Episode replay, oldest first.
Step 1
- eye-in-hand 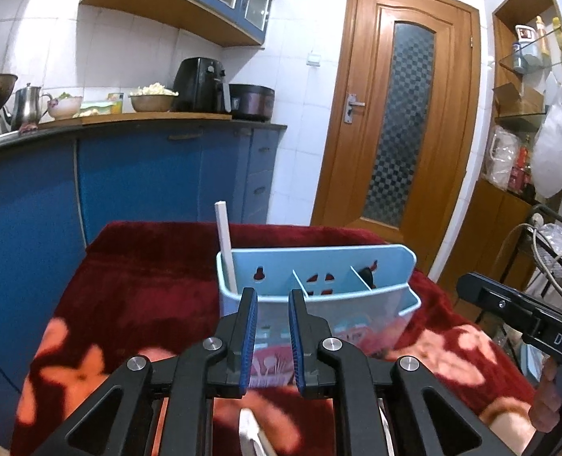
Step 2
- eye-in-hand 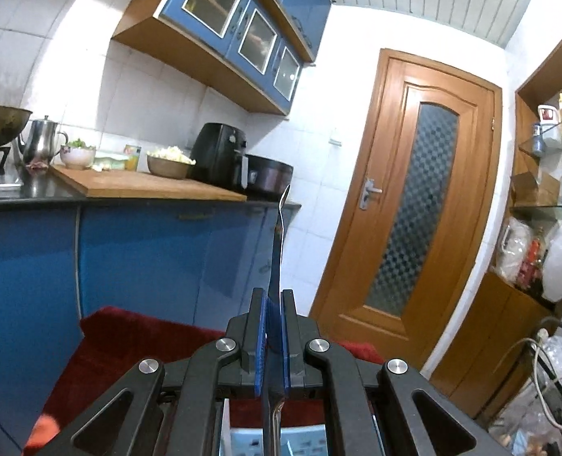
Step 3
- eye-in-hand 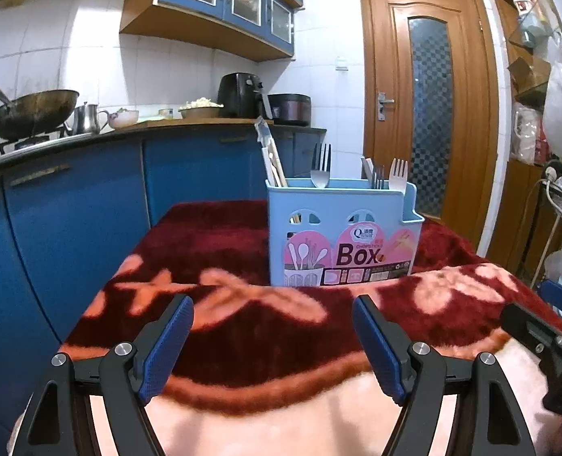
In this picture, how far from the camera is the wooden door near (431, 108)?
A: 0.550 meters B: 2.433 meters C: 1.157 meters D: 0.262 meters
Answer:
C
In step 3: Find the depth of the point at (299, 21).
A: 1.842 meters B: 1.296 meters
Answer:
B
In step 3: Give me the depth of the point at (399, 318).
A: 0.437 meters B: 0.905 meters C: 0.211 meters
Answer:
C
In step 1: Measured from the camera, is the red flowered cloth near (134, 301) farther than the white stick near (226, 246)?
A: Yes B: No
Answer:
A
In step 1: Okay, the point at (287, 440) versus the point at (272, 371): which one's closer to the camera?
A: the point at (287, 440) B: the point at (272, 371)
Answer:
A
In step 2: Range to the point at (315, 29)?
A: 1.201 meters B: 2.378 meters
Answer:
A
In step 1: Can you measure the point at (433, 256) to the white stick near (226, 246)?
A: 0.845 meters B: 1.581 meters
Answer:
B
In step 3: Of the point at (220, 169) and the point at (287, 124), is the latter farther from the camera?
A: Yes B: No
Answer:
A
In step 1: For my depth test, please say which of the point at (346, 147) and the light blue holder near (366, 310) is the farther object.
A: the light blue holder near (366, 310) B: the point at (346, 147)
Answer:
B
